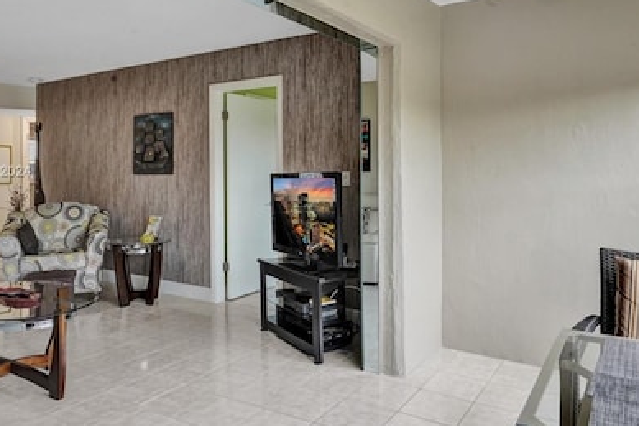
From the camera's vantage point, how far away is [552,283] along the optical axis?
3202mm

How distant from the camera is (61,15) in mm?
3761

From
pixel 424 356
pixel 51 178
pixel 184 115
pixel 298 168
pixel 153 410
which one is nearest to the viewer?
pixel 153 410

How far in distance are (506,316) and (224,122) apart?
3.22 m

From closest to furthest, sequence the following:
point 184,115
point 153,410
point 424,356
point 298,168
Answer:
point 153,410 < point 424,356 < point 298,168 < point 184,115

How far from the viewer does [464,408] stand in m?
2.80

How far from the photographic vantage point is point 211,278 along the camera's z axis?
16.8 feet

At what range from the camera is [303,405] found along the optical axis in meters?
2.90

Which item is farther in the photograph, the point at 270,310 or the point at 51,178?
the point at 51,178

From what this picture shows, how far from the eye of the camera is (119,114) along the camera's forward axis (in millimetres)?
5770

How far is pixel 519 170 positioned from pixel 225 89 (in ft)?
9.58

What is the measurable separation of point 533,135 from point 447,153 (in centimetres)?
61

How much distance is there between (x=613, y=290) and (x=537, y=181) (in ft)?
3.57

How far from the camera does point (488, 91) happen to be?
333 cm

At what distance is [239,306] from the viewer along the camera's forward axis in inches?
196

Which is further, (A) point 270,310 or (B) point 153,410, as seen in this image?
(A) point 270,310

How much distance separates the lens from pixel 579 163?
10.1 feet

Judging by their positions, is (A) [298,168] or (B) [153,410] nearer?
(B) [153,410]

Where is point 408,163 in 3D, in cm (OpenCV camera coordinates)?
(58, -33, 315)

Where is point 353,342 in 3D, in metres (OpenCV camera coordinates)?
(0.27, 0.98, 3.86)

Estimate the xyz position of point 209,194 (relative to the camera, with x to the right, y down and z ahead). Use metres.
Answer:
(-1.10, -0.20, 5.03)

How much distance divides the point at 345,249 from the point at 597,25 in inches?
93.6

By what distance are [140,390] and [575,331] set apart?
2.48m
